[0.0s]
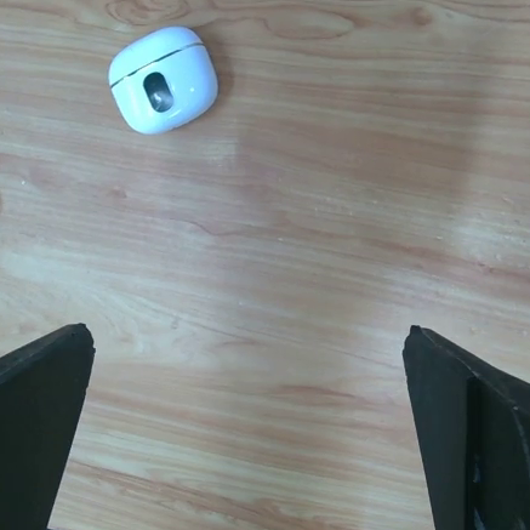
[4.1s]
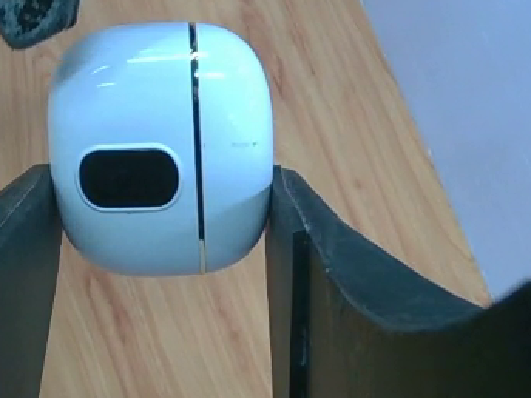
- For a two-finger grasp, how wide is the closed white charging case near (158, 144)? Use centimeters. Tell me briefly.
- Around 4.3 cm, I'd say.
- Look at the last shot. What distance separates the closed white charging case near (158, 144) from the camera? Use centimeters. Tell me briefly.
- 12.3 cm from the camera.
